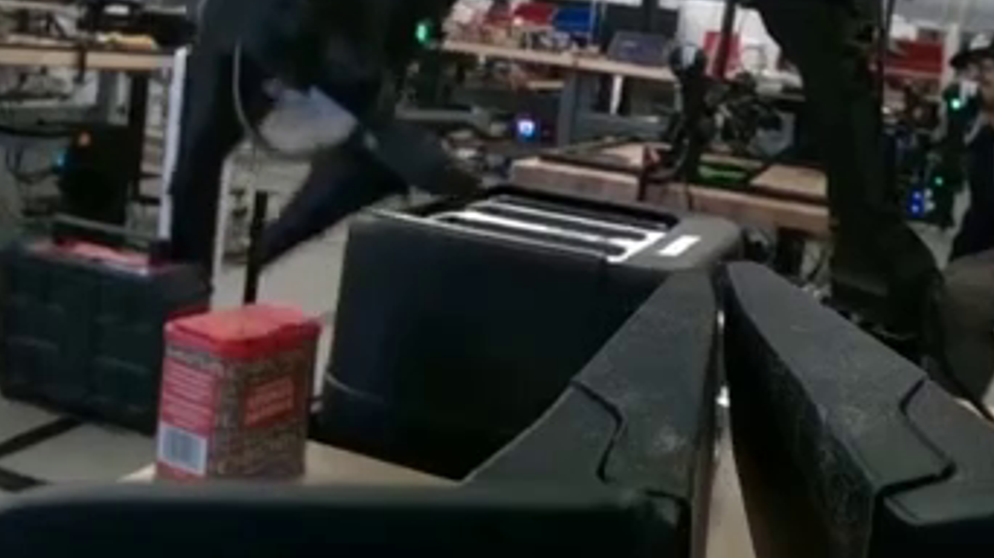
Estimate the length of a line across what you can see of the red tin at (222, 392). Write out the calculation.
Real size ≈ 6.9 cm
Endpoints: (162, 388), (310, 400)
Size in the image = √((310 − 162)² + (400 − 388)²) = 148 px
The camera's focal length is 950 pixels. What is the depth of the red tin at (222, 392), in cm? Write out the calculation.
Distance = focal length × real size / size in the image = 950 × 6.9 / 148 = 44.3 cm
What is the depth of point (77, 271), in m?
2.593
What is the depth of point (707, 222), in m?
0.692
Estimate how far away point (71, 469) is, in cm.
222.7
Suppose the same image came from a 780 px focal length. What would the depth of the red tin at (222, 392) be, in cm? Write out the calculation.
Distance = focal length × real size / size in the image = 780 × 6.9 / 148 = 36.4 cm
